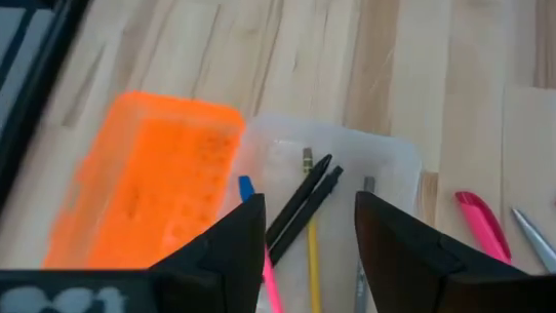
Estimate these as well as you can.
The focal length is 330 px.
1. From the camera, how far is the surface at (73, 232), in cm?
29 centimeters
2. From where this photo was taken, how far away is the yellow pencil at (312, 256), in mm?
252 millimeters
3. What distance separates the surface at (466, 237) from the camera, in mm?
238 millimeters
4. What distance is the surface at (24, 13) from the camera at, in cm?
41 centimeters
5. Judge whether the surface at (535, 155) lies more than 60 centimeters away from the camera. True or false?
False
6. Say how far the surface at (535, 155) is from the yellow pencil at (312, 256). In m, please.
0.18 meters
